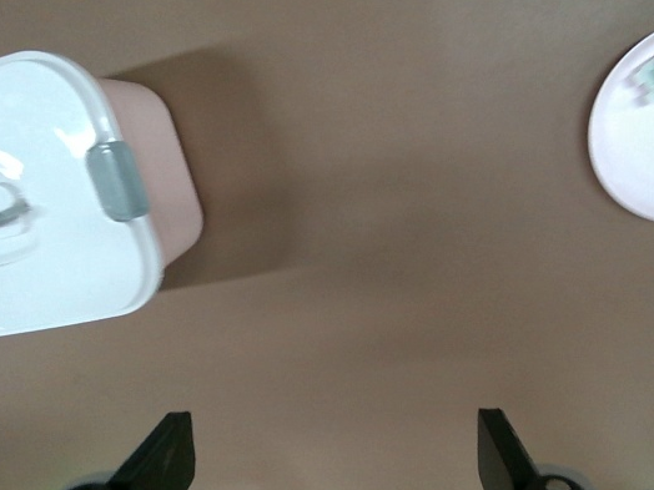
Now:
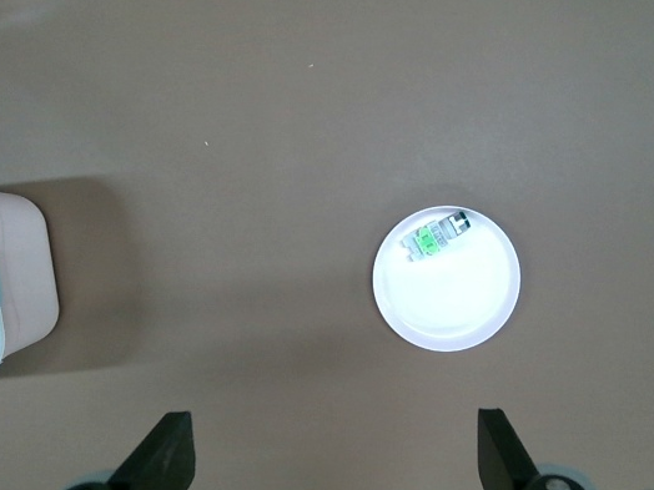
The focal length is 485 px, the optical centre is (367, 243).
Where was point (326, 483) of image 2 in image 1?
[527, 386]
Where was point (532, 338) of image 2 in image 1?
out of view
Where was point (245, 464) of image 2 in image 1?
[429, 368]
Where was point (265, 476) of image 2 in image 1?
[453, 381]
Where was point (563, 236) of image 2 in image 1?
out of view
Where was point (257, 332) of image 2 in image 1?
[434, 219]
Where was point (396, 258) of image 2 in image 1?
[622, 103]
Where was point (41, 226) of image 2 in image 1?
[165, 116]
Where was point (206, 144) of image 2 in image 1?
out of view
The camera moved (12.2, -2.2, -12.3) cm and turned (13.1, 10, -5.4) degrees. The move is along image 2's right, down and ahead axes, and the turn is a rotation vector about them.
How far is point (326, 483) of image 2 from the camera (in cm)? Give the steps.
In image 1: (527, 386)
Lens distortion: small
Without the rotation = (527, 386) rotated by (-13.1, -10, 5.4) degrees = (428, 521)
Shift in x = 428 - 326 = 102 px
Pixels from centre = 428 - 367 = 61 px
Depth = (focal length * move right - pixels from centre * move ahead) / shift = (485 * 12.2 - 61 * (-12.3)) / 102 = (5917 - (-750.3)) / 102 = 6667.3 / 102 = 65.4 cm
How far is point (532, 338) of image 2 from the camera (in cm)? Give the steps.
In image 1: out of view, so can't triangulate
Depth ≈ 62.1 cm
